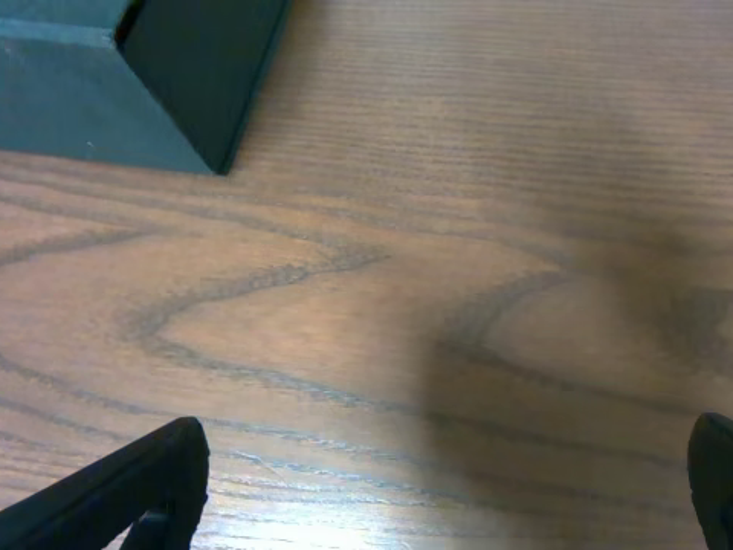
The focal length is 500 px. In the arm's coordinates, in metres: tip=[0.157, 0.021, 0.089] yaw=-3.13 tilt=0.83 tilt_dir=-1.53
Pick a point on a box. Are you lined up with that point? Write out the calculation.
Box: pixel (110, 81)
Where the gripper would land if it went straight down: (449, 470)
Offset right in the image ≈ -0.121 m
Offset up in the image ≈ 0.127 m
Image right, in the arm's axes = (cos(yaw), sin(yaw)) = (cos(-3.13), sin(-3.13)) = (-1.000, -0.012)
Image up, in the arm's axes = (-sin(yaw), cos(yaw)) = (0.012, -1.000)
Move = offset right · image right + offset up · image up = -0.121 · (-1.000, -0.012) + 0.127 · (0.012, -1.000) = (0.123, -0.126) m
New position = tip + move = (0.157, 0.021) + (0.123, -0.126) = (0.280, -0.105) m
Length of the move = √(0.123² + (-0.126)²) = 0.176 m
Lined up (within 0.02 m)? 0.176 ≥ 0.02, so no
